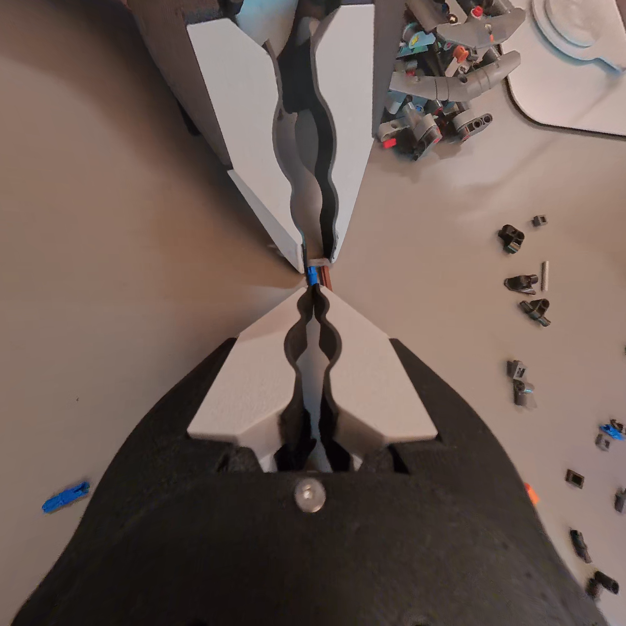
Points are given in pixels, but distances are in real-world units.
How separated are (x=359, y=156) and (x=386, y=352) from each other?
9.1 centimetres

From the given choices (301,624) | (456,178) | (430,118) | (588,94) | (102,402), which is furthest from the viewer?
(588,94)

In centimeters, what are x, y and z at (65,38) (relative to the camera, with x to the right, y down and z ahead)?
(-14.2, -15.7, 15.1)

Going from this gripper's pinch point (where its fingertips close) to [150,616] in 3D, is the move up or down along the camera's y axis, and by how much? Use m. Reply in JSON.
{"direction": "down", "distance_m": 0.057}

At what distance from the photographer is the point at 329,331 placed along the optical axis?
10.2 cm

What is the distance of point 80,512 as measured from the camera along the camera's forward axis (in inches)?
4.53

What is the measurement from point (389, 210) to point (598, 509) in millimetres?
239

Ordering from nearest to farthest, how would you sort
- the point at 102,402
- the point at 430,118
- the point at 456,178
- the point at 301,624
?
the point at 301,624 → the point at 102,402 → the point at 430,118 → the point at 456,178

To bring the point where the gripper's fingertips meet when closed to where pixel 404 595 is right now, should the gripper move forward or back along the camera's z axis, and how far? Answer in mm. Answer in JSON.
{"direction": "back", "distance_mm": 114}

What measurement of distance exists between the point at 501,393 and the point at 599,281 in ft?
0.440

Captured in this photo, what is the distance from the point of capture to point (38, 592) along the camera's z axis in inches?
1.64

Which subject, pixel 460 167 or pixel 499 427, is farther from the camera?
pixel 460 167

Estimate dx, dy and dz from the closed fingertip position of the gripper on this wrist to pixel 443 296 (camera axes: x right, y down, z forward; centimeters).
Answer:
(8.7, 0.4, 2.3)

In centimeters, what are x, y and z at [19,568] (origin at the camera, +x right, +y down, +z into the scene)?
(-12.0, 10.4, 10.7)

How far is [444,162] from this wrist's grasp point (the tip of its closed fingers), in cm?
14.5

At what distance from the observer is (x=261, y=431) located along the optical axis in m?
0.066

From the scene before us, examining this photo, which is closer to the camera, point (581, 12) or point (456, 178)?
point (456, 178)

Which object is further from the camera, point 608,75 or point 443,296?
point 608,75

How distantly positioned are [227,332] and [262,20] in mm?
133

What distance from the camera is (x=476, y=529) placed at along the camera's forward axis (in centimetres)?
4.5

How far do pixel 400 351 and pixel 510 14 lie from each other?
0.207 m

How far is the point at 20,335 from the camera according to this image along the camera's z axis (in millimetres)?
122

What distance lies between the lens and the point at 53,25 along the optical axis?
15.1 centimetres

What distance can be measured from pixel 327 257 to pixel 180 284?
83 mm

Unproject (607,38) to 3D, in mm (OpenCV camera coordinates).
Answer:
(292, -272, 260)

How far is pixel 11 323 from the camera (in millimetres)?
122

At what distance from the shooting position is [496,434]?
16.6cm
